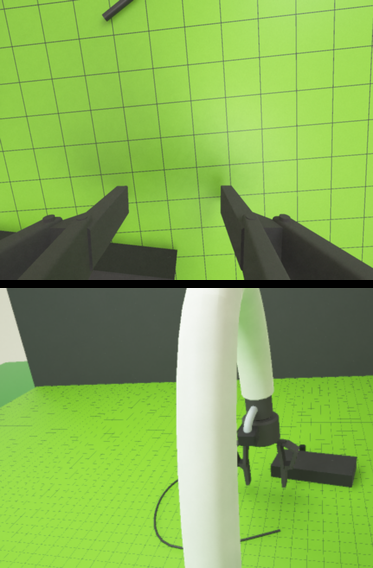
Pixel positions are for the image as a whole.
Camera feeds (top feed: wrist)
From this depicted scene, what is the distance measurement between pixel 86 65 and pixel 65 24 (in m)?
0.03

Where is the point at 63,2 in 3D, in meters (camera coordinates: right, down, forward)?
(-0.086, -0.097, 0.130)

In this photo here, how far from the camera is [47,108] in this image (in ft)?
0.47

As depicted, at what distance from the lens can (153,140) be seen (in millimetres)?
142

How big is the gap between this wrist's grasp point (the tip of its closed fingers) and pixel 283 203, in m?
0.09

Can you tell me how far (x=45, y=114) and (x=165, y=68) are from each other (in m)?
0.10

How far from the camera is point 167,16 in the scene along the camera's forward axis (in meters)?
0.13

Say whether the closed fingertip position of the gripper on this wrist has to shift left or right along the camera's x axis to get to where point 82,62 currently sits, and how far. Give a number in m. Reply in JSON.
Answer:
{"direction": "left", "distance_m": 0.067}

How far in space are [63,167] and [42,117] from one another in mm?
41

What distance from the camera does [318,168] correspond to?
141mm

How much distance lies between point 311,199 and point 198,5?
0.545ft

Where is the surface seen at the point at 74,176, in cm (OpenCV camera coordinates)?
(-9.0, 2.9, 14.9)

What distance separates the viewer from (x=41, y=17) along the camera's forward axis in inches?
5.21

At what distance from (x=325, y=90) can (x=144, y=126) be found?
5.27 inches

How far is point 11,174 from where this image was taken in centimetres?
15.1

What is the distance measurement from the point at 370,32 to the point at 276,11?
6.5 cm

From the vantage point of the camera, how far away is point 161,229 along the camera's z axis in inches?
6.02

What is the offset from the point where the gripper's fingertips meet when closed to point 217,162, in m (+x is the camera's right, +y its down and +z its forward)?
(0.032, -0.025, 0.011)

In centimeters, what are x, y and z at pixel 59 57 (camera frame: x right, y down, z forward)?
(-9.3, -6.0, 13.6)

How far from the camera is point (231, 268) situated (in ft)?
0.51

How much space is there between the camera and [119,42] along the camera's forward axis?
133 mm
